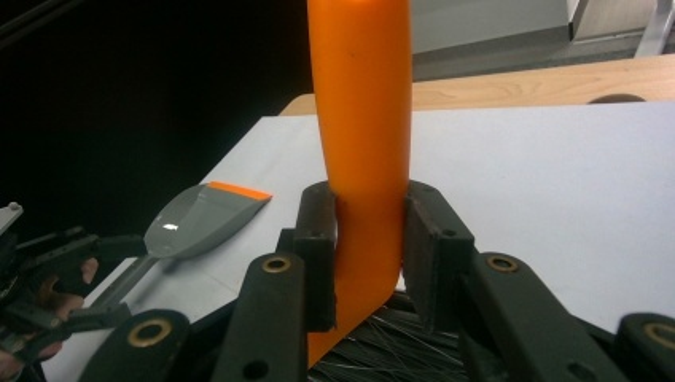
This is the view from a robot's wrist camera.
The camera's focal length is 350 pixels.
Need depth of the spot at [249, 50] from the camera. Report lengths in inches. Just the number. 43.7
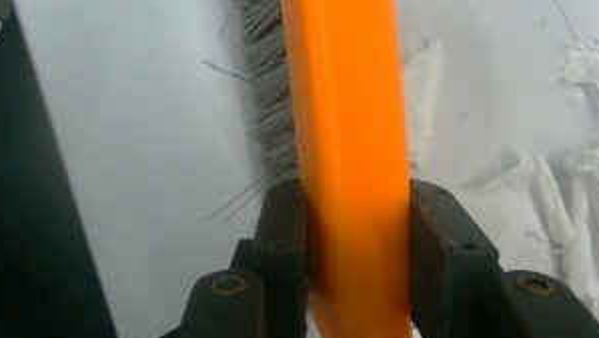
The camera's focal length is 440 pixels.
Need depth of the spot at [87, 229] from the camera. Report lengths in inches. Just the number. 6.5
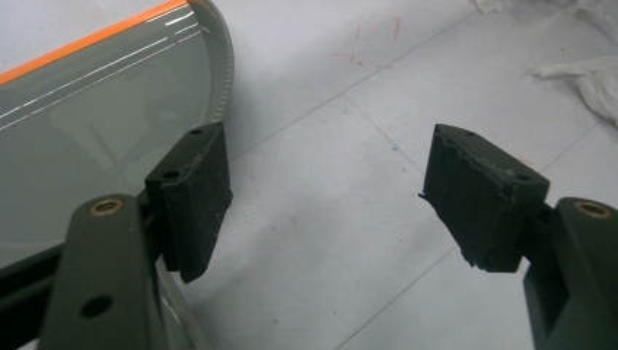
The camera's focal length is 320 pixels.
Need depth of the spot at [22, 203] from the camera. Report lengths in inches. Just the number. 5.8
